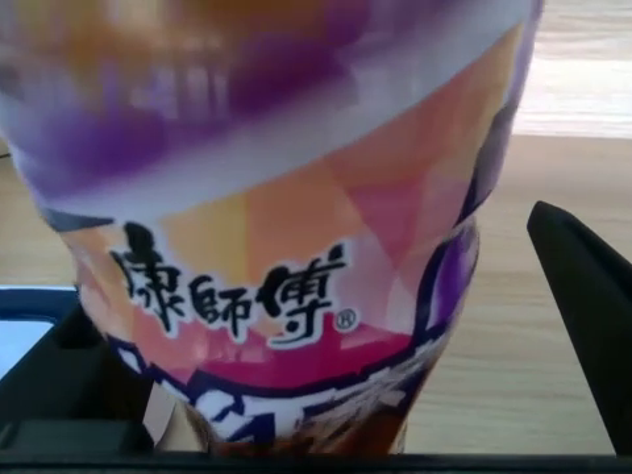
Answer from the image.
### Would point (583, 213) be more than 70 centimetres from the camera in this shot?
no

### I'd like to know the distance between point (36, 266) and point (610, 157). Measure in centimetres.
My estimate is 46.2 centimetres.

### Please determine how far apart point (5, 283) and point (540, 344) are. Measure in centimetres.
30.3 centimetres

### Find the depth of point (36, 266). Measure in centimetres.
Depth: 27.8 centimetres.

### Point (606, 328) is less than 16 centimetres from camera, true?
yes

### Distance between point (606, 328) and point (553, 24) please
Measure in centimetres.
Around 37.0 centimetres.

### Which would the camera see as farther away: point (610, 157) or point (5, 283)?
Point (610, 157) is deeper.

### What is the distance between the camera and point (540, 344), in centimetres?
21.4 centimetres or so.

